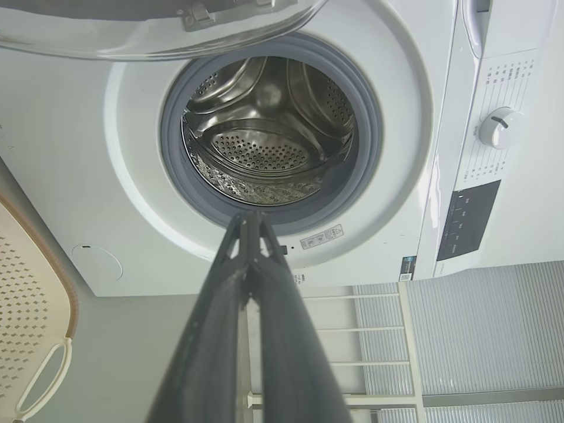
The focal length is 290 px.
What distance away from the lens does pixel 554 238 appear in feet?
2.059

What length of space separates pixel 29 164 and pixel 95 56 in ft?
0.805

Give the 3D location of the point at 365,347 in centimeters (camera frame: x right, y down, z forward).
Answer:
(50.4, 82.7, 181.6)

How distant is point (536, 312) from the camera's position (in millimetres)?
1524

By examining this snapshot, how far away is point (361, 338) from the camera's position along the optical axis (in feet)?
6.009

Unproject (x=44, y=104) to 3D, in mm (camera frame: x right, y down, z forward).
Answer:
(-356, -160, 389)

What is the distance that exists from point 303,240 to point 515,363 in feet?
5.593

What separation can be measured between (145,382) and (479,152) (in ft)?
3.408

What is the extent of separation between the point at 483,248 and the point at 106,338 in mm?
892

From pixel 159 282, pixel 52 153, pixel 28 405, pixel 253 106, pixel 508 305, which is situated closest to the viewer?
pixel 28 405

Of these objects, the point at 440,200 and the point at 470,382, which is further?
the point at 470,382

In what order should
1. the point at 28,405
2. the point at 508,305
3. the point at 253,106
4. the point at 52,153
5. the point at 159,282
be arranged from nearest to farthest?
the point at 28,405
the point at 52,153
the point at 159,282
the point at 253,106
the point at 508,305

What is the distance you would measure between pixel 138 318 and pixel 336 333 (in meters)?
1.343

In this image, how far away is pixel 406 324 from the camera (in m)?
1.735

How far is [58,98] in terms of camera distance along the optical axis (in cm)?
38.4

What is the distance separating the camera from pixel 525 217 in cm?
57.0

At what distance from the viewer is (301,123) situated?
0.809m

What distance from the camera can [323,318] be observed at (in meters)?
1.888

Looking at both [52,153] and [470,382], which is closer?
[52,153]

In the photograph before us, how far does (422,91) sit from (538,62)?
15.5cm

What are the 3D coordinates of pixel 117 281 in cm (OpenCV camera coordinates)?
(-36.7, 15.7, 61.3)

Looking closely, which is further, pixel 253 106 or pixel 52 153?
pixel 253 106

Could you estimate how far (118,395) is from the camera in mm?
735
